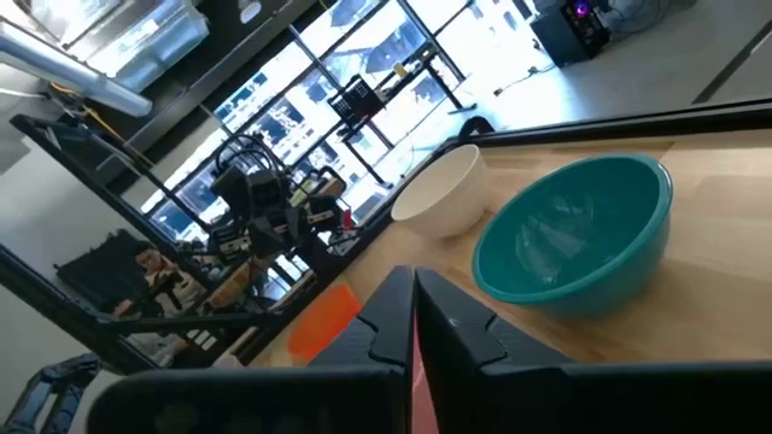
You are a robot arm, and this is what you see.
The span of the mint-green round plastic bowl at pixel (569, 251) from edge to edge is 142 mm.
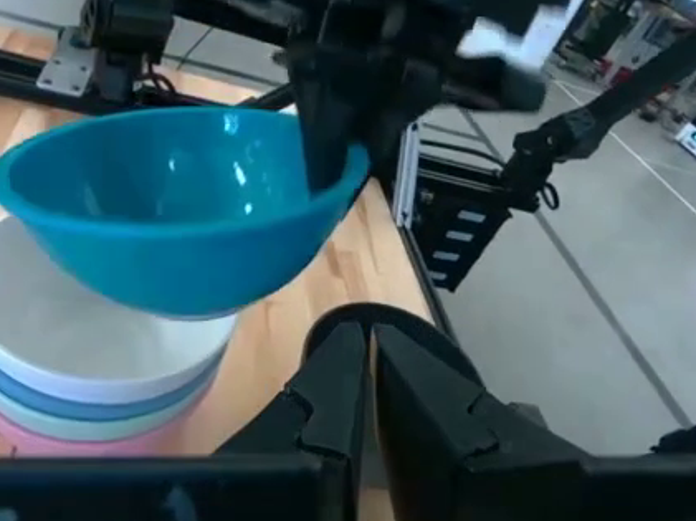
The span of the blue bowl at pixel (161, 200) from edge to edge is 118 mm.
